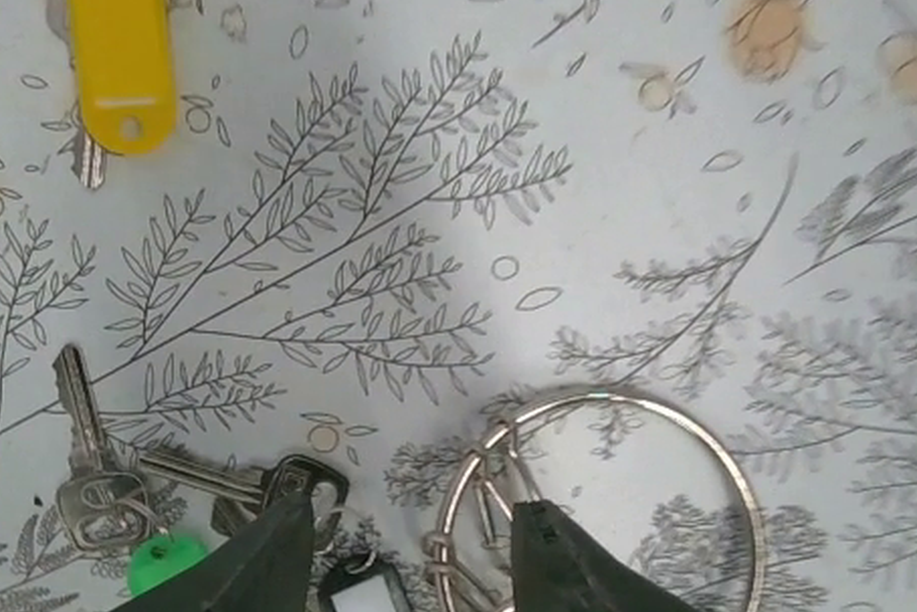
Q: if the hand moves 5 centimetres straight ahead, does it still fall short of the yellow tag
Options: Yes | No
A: Yes
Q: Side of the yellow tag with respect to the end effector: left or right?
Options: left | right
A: left
